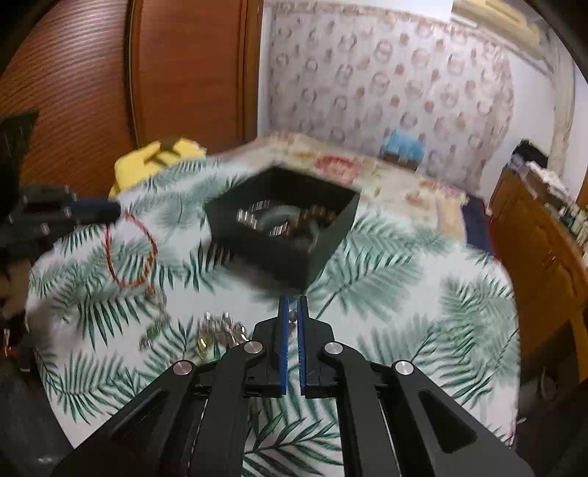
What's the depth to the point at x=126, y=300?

7 inches

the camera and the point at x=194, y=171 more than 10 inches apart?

yes

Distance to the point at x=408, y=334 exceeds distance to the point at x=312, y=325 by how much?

3 inches

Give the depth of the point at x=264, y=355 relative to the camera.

3 inches

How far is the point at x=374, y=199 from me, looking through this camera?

37 inches

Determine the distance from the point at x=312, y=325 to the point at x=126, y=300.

8 inches

